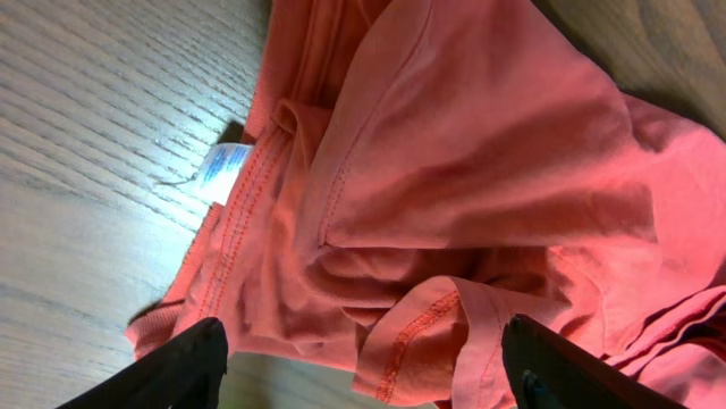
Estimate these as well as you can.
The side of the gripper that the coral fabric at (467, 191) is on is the right.
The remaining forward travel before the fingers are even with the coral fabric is 0.067m.
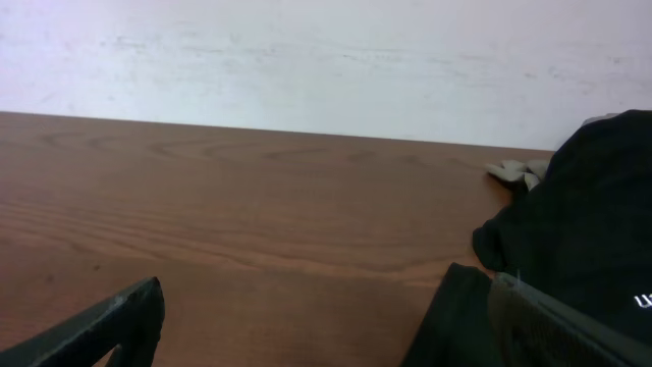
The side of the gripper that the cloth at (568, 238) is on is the right.
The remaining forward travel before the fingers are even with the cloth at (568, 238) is 0.164m.
